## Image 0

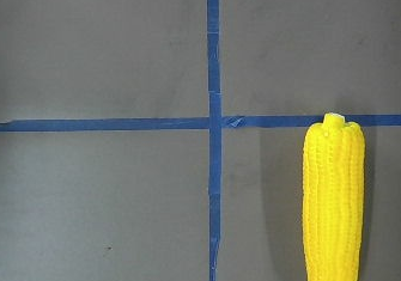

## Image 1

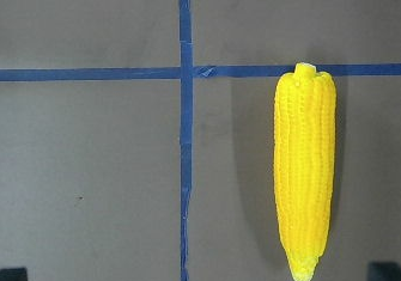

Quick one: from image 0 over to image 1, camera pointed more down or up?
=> down
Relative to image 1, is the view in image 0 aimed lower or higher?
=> higher
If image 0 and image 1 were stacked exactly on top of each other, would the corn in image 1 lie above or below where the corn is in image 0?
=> above
